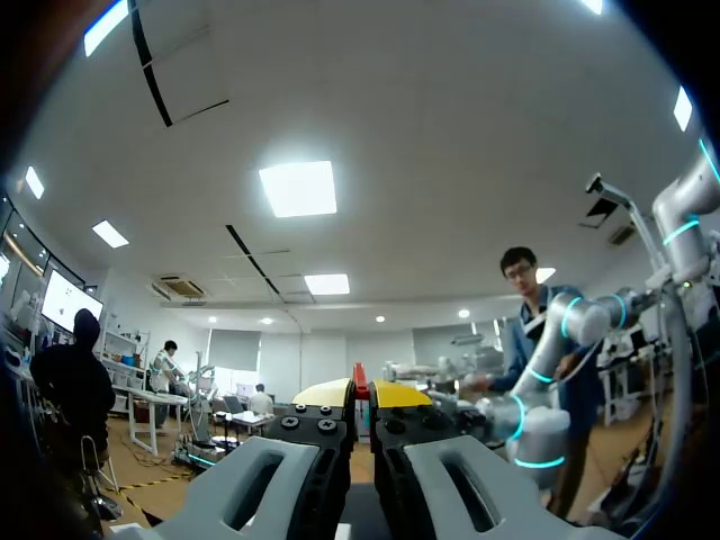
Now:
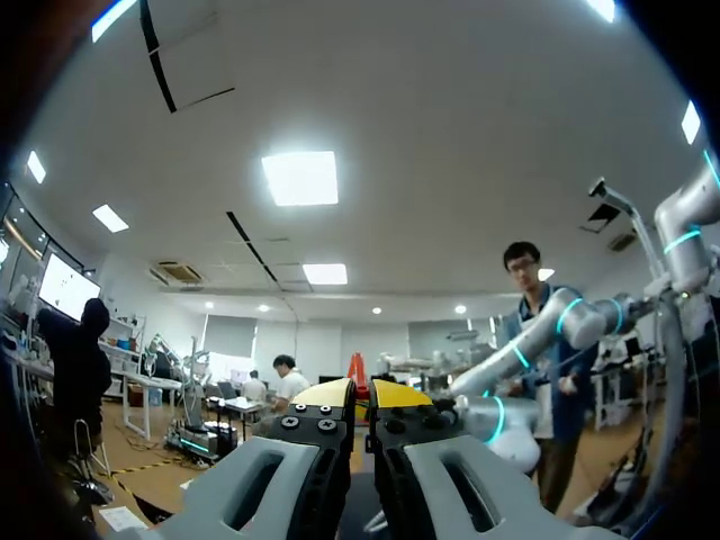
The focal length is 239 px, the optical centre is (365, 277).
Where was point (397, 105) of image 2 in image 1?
[391, 111]
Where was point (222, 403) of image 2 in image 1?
[229, 417]
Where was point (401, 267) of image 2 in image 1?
[402, 274]
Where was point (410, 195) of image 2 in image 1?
[408, 201]
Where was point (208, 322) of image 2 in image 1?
[212, 336]
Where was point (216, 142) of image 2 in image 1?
[213, 156]
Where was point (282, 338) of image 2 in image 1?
[287, 350]
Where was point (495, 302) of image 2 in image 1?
[498, 304]
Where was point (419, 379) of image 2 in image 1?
[425, 386]
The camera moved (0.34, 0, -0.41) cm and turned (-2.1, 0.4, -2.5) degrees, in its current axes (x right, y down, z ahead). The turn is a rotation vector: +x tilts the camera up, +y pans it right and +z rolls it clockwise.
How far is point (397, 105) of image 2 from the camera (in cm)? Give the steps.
In image 1: (391, 111)
Lens distortion: too large to triangulate
Estimated depth ~ 124.3 cm
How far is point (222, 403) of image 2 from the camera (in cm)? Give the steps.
In image 1: (229, 417)
Lens distortion: too large to triangulate
Estimated depth ~ 183.9 cm
